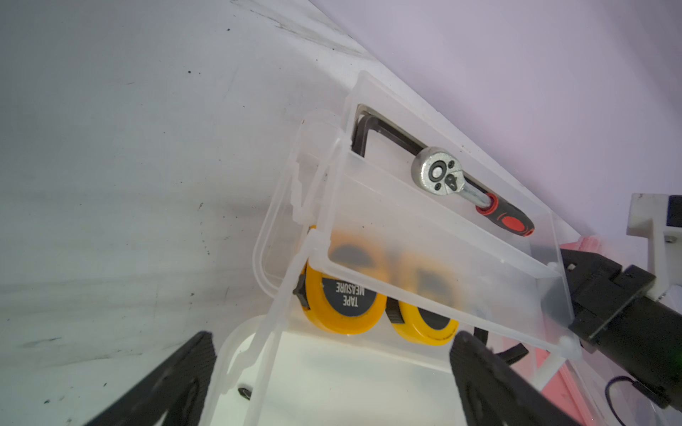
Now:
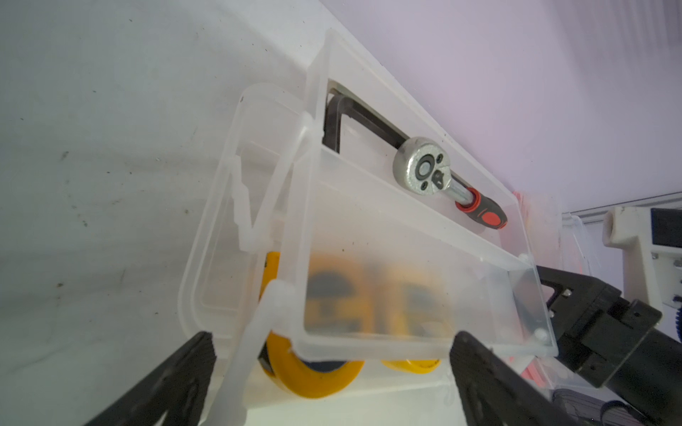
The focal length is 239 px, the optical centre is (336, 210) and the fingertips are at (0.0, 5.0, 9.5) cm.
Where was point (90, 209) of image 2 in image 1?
[211, 243]
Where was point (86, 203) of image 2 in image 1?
[210, 238]
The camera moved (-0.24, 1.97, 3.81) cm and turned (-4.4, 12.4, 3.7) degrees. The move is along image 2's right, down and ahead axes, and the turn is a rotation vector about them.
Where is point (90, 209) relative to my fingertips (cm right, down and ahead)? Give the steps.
In image 1: (211, 243)
Lens distortion: small
Corrected for the turn = (211, 243) rotated by (4.4, -12.4, -3.7) degrees = (140, 239)
Shift in x = 140 − 90 = 50 px
Pixels from centre = 140 − 336 = -196 px
Depth = (focal length × move right − pixels from centre × move ahead) / shift = (239 × (-0.24) − (-196) × 3.81) / 50 = (-57.36 − (-746.76)) / 50 = 689.4 / 50 = 13.8 cm
Right of the camera = (x − centre x) × depth / focal length = (90 − 336) × 13.8 / 239 = -14.2 cm
Down from the camera = (y − centre y) × depth / focal length = (209 − 210) × 13.8 / 239 = -0.1 cm
Offset = (right, down, depth) − fingertips = (-14.2, -0.1, 13.8) − (0.0, 5.0, 9.5) = (-14.2, -5.1, 4.3) cm
Would the fingertips close on that exact spot? no
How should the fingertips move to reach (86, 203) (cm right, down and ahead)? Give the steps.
In image 1: (210, 238)
Lens distortion: small
Corrected for the turn = (210, 238) rotated by (4.4, -12.4, -3.7) degrees = (137, 233)
Shift in x = 137 − 86 = 51 px
Pixels from centre = 137 − 336 = -199 px
Depth = (focal length × move right − pixels from centre × move ahead) / shift = (239 × (-0.24) − (-199) × 3.81) / 51 = (-57.36 − (-758.19)) / 51 = 700.83 / 51 = 13.7 cm
Right of the camera = (x − centre x) × depth / focal length = (86 − 336) × 13.7 / 239 = -14.3 cm
Down from the camera = (y − centre y) × depth / focal length = (203 − 210) × 13.7 / 239 = -0.4 cm
Offset = (right, down, depth) − fingertips = (-14.3, -0.4, 13.7) − (0.0, 5.0, 9.5) = (-14.3, -5.4, 4.2) cm
Would the fingertips close on that exact spot? no
